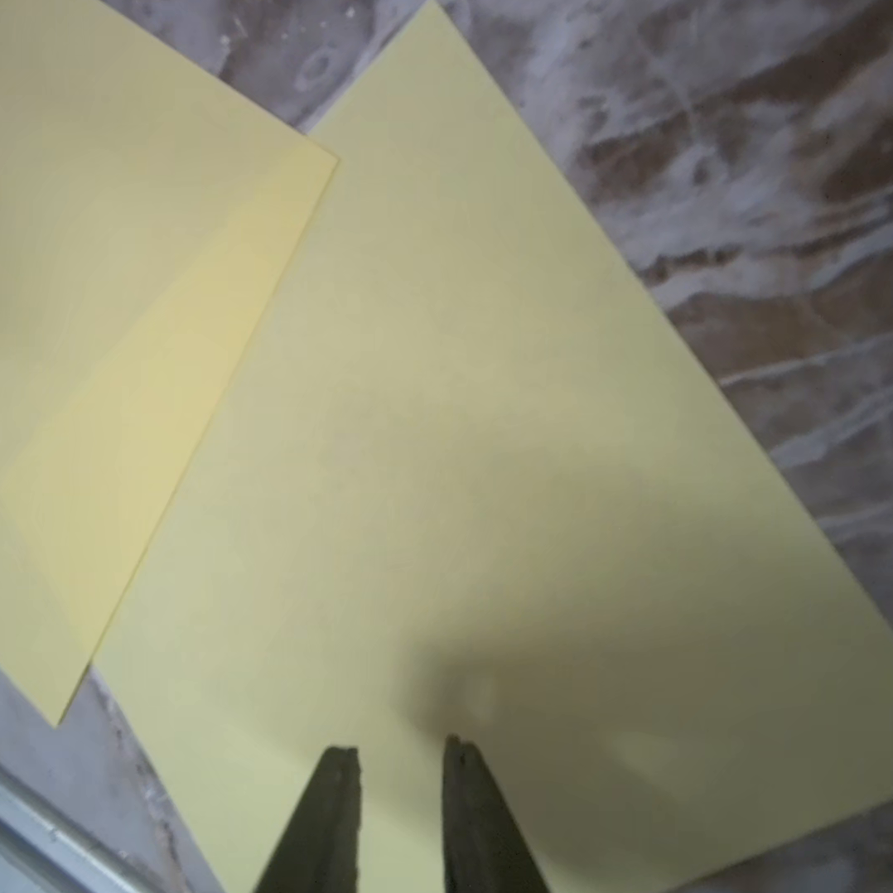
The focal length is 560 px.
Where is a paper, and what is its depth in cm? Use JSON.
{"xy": [488, 533], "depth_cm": 10.4}
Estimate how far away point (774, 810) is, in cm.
9.4
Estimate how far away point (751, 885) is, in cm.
9.6
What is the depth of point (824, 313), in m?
0.09
